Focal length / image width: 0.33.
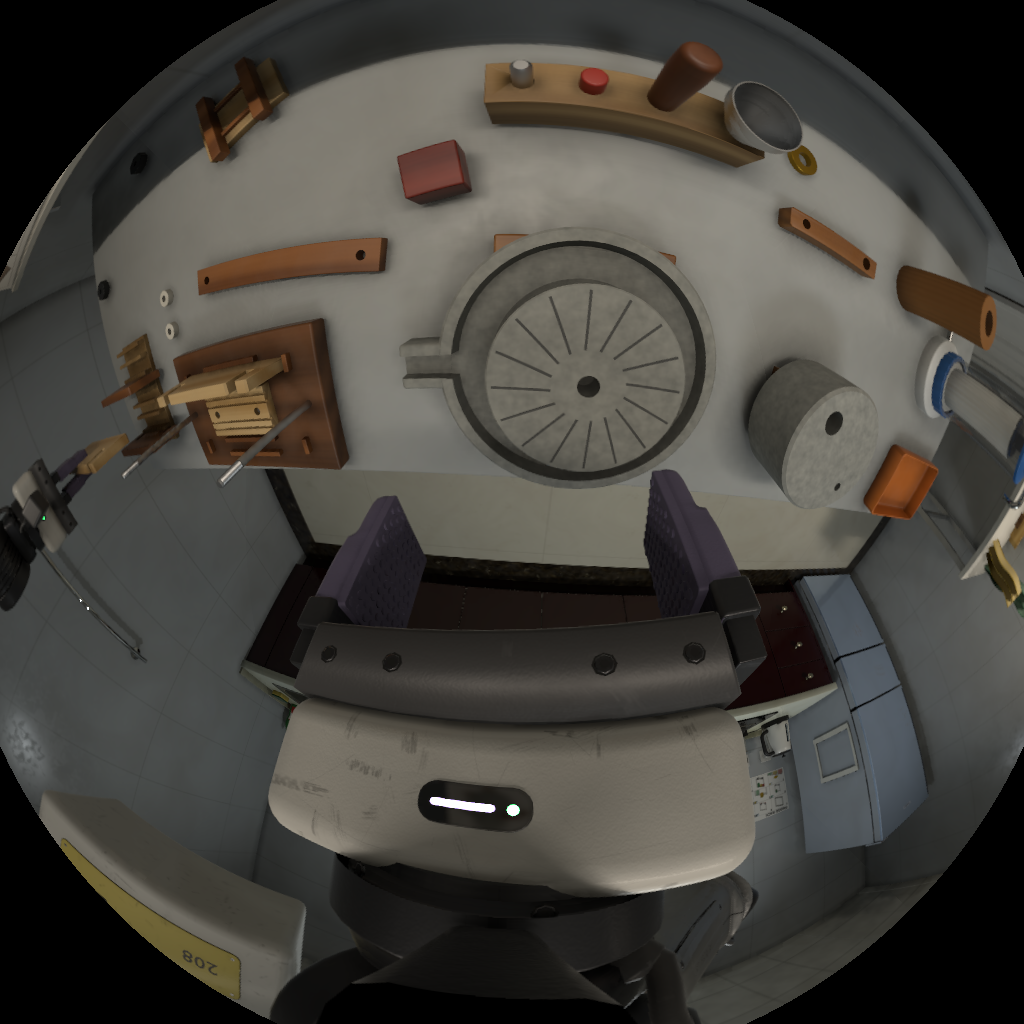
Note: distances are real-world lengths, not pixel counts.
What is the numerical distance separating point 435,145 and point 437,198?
1.90 inches

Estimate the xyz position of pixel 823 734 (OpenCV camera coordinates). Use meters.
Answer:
(1.753, 1.252, 1.023)

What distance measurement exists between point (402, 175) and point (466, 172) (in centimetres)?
4.7

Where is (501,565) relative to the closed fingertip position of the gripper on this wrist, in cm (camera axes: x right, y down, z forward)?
(-5.7, 26.3, 154.4)

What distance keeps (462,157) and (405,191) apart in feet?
0.163

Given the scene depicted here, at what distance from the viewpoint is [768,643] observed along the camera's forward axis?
1328 mm

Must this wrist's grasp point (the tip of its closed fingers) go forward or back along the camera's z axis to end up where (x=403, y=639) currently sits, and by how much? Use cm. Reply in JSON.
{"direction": "back", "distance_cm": 6.3}

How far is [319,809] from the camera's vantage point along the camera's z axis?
38 mm

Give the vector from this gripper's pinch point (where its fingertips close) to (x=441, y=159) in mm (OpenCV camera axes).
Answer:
(-53, -245, 7)

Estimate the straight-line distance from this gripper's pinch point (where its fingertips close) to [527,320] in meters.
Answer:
0.124

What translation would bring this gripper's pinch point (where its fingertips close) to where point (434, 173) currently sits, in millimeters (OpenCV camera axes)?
(-59, -237, 15)

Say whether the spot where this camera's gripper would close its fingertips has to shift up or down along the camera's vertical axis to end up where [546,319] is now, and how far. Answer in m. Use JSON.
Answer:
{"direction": "up", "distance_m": 0.116}

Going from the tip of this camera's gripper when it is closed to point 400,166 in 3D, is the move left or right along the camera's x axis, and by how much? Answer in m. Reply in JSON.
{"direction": "left", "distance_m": 0.084}

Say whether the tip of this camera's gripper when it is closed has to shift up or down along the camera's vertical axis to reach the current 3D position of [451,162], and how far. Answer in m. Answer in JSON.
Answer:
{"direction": "up", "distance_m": 0.242}

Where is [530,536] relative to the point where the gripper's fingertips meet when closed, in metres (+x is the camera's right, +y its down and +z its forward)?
(0.078, 0.107, 1.398)

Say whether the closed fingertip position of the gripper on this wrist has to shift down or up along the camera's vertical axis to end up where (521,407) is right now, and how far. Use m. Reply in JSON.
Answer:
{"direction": "up", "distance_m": 0.072}

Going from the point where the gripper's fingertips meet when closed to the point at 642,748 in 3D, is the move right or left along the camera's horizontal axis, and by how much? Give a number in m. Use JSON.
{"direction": "right", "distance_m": 0.016}

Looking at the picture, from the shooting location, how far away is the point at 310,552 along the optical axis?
1761mm

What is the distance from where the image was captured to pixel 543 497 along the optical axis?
4.526ft

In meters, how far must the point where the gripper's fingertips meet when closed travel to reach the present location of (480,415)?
0.161
